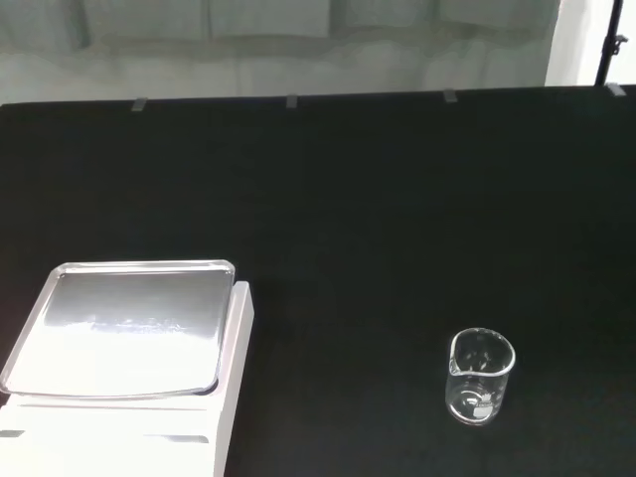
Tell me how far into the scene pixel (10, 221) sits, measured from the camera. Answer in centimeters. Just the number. 80.4
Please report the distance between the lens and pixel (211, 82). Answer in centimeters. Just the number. 110.7
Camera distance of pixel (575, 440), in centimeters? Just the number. 54.4
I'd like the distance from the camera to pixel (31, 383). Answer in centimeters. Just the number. 52.9
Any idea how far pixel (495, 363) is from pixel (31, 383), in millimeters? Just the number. 407
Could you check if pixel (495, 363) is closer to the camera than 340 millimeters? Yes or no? no
